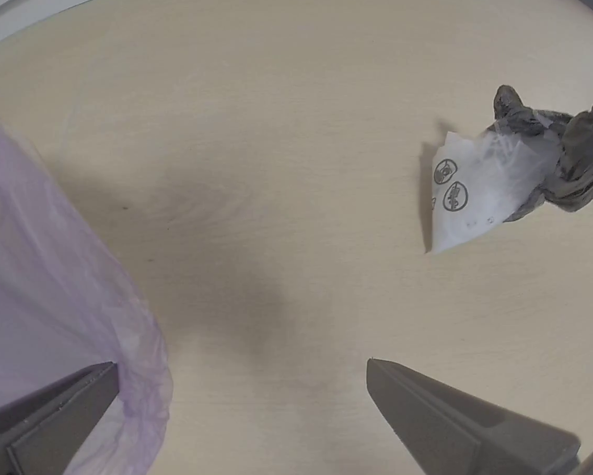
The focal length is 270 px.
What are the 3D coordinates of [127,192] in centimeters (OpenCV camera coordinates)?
(-16.5, -4.4, 23.1)

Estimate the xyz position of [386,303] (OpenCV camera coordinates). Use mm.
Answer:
(77, 54, 225)

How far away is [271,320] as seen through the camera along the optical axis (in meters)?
0.21

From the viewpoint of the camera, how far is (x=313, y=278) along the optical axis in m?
0.23

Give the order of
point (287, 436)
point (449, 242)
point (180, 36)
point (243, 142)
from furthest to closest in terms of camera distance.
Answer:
1. point (180, 36)
2. point (243, 142)
3. point (449, 242)
4. point (287, 436)

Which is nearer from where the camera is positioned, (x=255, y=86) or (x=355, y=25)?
(x=255, y=86)

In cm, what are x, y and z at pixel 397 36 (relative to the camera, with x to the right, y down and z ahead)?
(15.9, -28.5, 33.6)

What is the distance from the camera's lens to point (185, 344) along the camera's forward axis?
0.20m

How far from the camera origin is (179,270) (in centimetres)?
21.6

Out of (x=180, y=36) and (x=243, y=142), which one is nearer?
(x=243, y=142)

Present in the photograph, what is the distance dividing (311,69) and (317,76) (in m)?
0.01

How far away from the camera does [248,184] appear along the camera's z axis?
0.24 m

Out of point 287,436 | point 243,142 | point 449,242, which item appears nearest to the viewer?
point 287,436

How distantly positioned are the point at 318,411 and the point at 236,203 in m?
0.19

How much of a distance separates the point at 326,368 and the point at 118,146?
30.0 centimetres

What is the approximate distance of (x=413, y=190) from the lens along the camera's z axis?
0.849 ft

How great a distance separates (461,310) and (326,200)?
0.517ft

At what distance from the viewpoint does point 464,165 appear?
0.716ft

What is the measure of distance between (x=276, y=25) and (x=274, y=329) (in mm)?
385

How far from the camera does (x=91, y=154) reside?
239 millimetres

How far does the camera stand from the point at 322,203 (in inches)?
9.64

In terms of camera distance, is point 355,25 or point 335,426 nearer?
point 335,426
